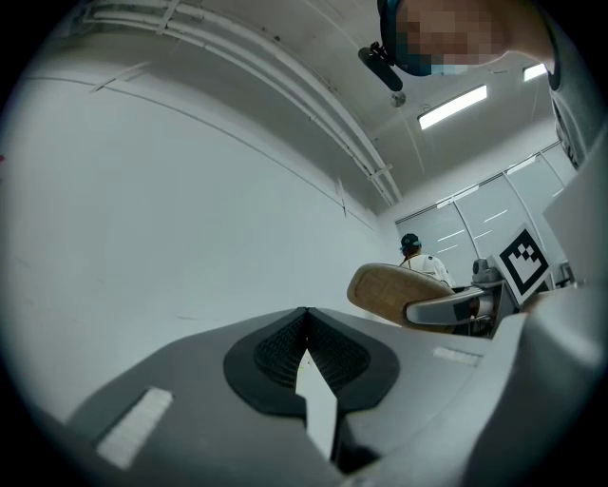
the case @ (389,289) → the spot at pixel (346,198) length (cm): 169.1
farthest of the spot at pixel (346,198) and the case @ (389,289): spot at pixel (346,198)
Euclidean the spot at pixel (340,232)–the spot at pixel (399,181) (cm): 200.1
the spot at pixel (247,292)/the spot at pixel (389,318) closer to camera: spot at pixel (389,318)
more distant: the spot at pixel (340,232) or the spot at pixel (399,181): spot at pixel (399,181)
3D distance between the spot at pixel (335,113) and the spot at pixel (247,292) (cm): 165.3
